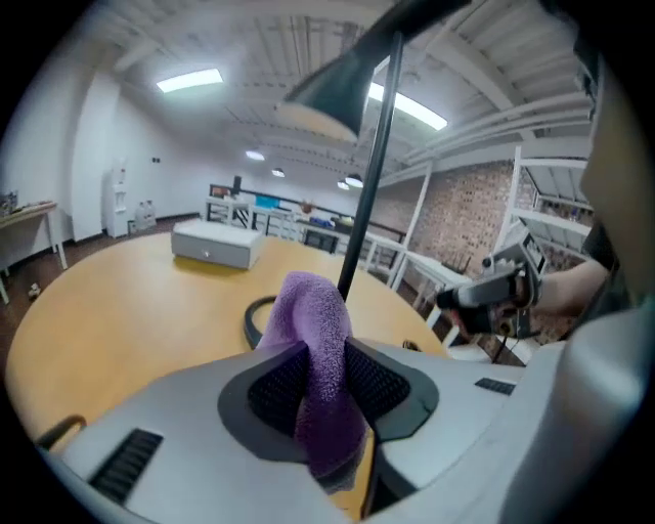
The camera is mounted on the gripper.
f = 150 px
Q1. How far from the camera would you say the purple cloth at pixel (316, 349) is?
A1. 93mm

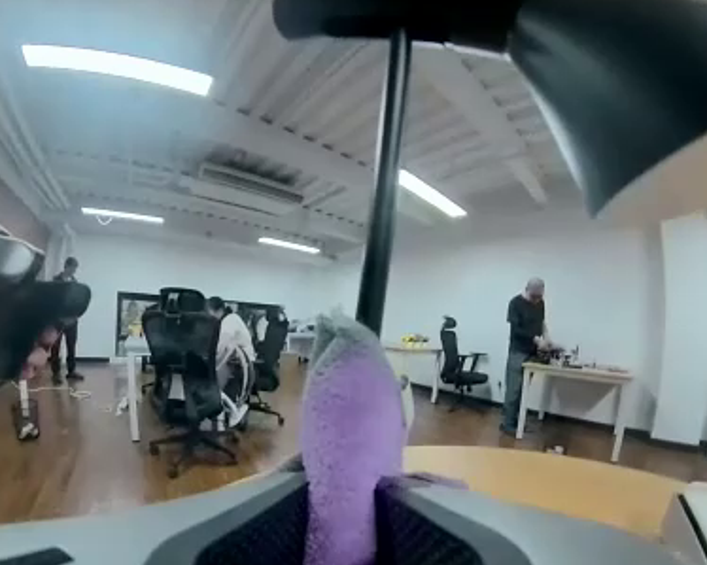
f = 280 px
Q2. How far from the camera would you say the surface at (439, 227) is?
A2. 4146mm

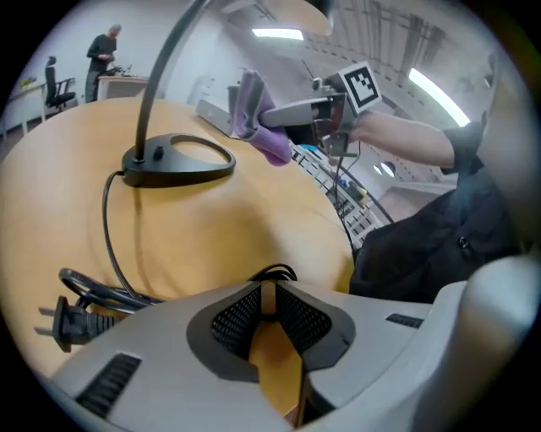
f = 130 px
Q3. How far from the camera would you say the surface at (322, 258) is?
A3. 190mm

